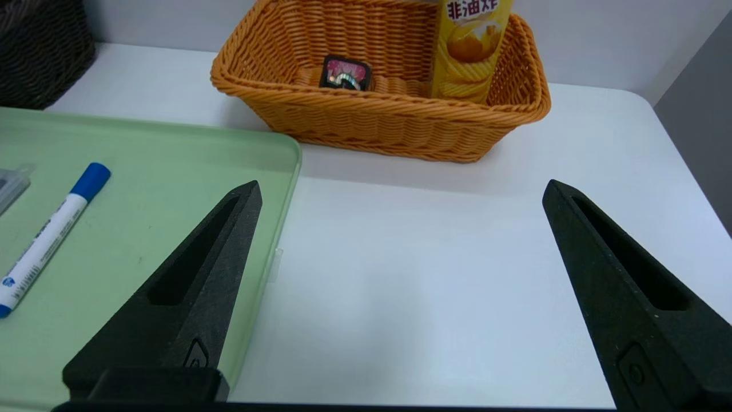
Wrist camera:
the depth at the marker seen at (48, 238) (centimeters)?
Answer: 29.1 cm
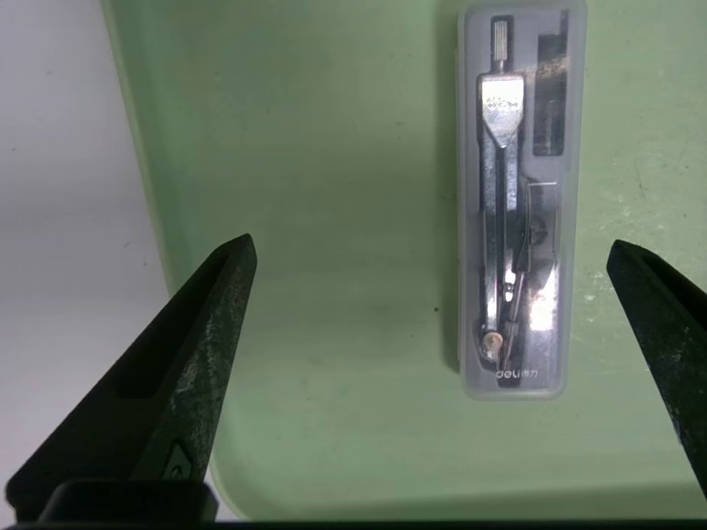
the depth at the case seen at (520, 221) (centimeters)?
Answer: 14.3 cm
